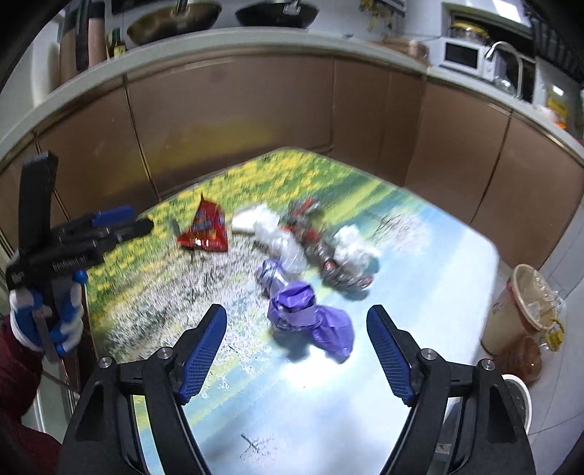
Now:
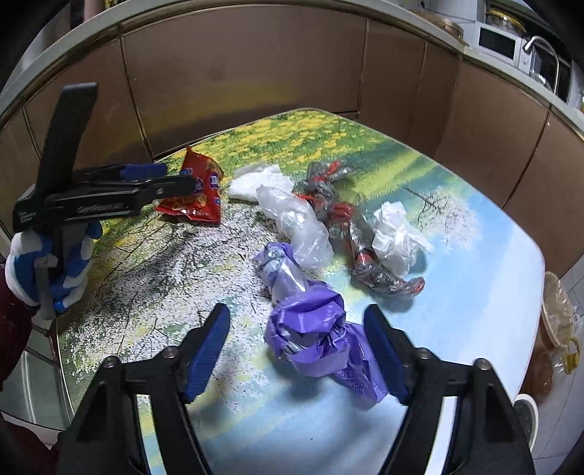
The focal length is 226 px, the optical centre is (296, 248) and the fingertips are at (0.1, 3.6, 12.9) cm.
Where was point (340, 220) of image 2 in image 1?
[312, 242]
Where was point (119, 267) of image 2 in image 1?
[150, 285]
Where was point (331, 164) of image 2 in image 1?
[306, 201]
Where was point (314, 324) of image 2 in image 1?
[297, 302]
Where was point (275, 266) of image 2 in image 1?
[271, 274]
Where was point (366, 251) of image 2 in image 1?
[331, 261]
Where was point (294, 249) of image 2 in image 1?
[282, 262]
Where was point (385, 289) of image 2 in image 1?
[345, 284]
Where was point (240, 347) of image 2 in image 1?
[251, 329]
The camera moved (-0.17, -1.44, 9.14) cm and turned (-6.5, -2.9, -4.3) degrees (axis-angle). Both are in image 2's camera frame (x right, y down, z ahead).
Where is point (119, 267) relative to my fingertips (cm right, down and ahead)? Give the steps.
Match in image 1: (150, 285)
Lens distortion: too large to triangulate
Depth by eye ≈ 19.0 cm
Right of the camera ≈ -19.5 cm
Down from the camera ≈ 2.0 cm
Offset = (right, down, depth) − fingertips = (-19.5, 2.0, 19.0) − (0.1, 3.6, 12.9) = (-19.6, -1.6, 6.1) cm
Between the fingers? no
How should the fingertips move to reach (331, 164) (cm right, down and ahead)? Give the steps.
Match in image 1: (306, 201)
Lens distortion: too large to triangulate
Depth by eye ≈ 25.8 cm
Right of the camera ≈ 4.2 cm
Down from the camera ≈ -10.2 cm
Offset = (right, down, depth) − fingertips = (4.2, -10.2, 25.8) − (0.1, 3.6, 12.9) = (4.1, -13.8, 12.9) cm
Between the fingers? no
